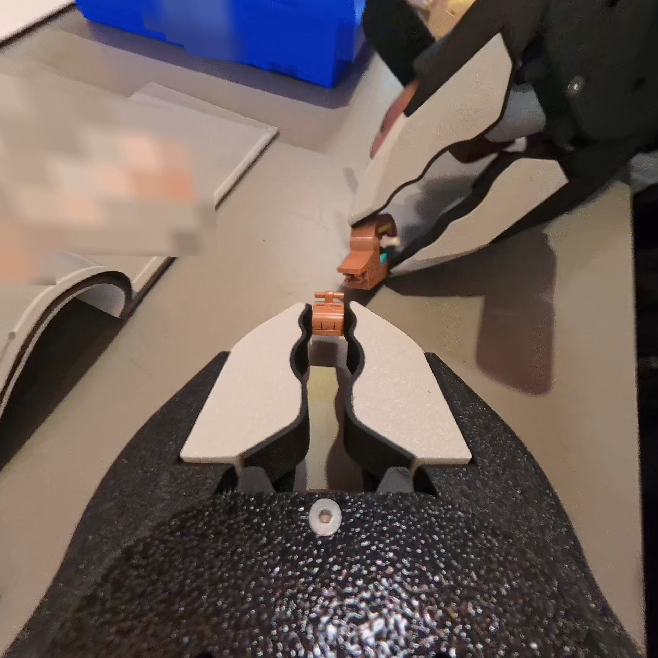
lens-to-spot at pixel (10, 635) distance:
0.110 meters
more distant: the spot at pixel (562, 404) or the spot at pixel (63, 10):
the spot at pixel (63, 10)
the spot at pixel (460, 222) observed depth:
0.147 meters
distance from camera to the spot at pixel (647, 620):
0.134 meters
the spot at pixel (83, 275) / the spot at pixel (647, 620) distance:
0.320 meters
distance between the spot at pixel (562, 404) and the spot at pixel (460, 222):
0.124 meters
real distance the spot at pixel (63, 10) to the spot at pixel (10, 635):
0.505 meters
